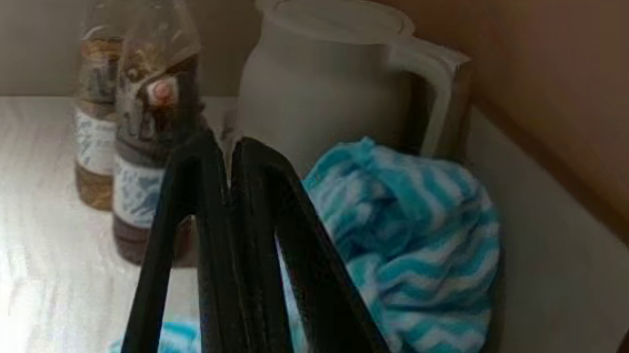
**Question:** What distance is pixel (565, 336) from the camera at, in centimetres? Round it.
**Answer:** 46 centimetres

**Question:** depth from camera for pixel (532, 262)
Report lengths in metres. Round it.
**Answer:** 0.49 metres

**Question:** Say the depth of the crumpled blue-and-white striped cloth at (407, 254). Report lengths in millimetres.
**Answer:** 480 millimetres

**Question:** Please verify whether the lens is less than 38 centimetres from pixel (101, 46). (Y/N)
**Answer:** N

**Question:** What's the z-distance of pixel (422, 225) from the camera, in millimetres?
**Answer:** 469 millimetres

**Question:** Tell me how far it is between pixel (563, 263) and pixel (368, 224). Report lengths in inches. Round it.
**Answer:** 5 inches

